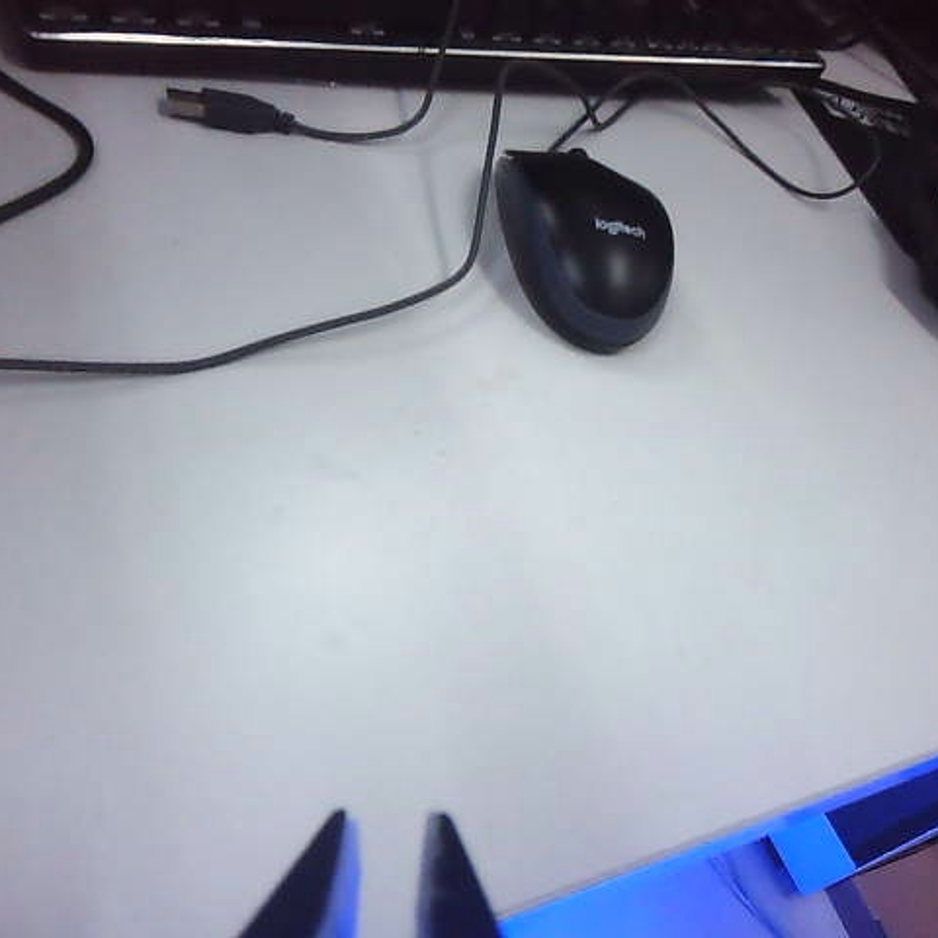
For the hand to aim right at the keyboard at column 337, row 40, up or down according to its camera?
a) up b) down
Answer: a) up
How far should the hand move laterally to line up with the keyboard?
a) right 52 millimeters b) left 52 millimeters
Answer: b) left 52 millimeters
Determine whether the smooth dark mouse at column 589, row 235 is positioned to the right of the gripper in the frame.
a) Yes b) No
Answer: a) Yes
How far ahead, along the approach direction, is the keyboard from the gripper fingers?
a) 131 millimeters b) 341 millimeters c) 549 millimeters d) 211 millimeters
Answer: b) 341 millimeters
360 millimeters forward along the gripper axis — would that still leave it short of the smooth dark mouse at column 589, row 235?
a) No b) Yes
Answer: a) No
